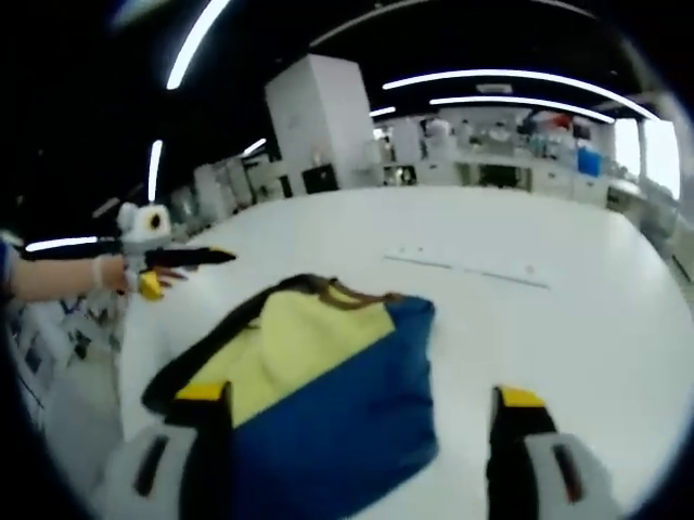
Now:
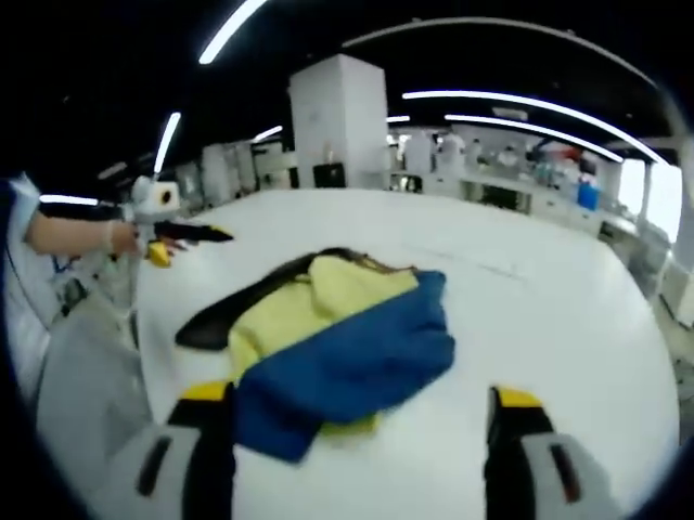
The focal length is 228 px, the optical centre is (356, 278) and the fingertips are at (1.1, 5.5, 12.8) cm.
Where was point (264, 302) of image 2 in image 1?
[225, 352]
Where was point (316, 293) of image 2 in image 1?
[263, 350]
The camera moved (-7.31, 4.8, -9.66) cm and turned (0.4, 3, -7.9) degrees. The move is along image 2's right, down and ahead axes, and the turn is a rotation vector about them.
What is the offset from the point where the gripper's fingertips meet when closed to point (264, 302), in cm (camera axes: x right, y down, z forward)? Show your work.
In image 1: (225, 352)
Lens distortion: too large to triangulate
Depth ≈ 31.6 cm
Right of the camera ≈ -13.7 cm
Down from the camera ≈ 3.6 cm
Offset = (right, down, depth) − fingertips = (-13.7, 3.6, 31.6) − (1.1, 5.5, 12.8) = (-14.8, -1.9, 18.8) cm
If I closed now, would that point be between the fingertips? no
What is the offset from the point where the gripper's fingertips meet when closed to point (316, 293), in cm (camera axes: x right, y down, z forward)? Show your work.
In image 1: (263, 350)
Lens distortion: too large to triangulate
Depth ≈ 33.0 cm
Right of the camera ≈ -6.0 cm
Down from the camera ≈ 2.1 cm
Offset = (right, down, depth) − fingertips = (-6.0, 2.1, 33.0) − (1.1, 5.5, 12.8) = (-7.1, -3.4, 20.2) cm
If I closed now, would that point be between the fingertips? no
